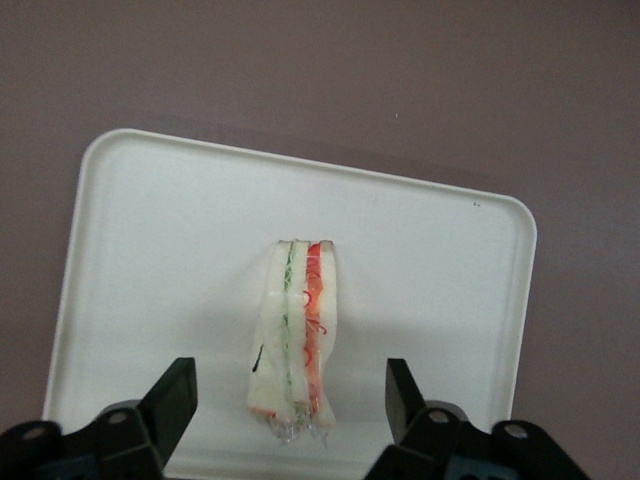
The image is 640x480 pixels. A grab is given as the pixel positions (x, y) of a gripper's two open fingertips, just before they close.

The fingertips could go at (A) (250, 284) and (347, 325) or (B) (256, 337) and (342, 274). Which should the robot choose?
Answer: A

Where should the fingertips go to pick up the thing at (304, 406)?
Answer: [[238, 350], [342, 350]]

